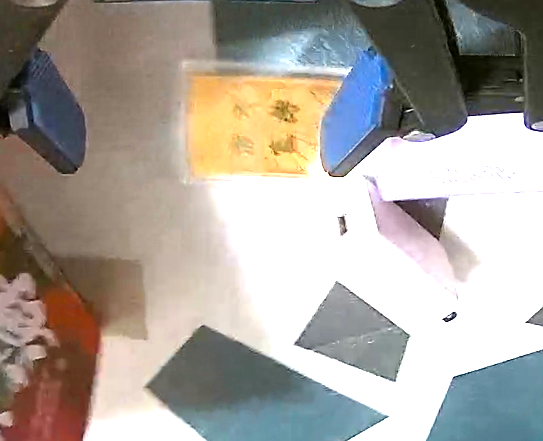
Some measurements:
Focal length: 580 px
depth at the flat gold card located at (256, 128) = 188 millimetres
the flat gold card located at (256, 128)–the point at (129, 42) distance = 49 millimetres
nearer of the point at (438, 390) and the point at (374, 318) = the point at (374, 318)
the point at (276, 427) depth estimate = 304 millimetres
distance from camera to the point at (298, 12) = 165 millimetres
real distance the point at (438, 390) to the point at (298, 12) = 210 millimetres
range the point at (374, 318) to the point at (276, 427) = 97 millimetres
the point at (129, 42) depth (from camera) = 167 millimetres
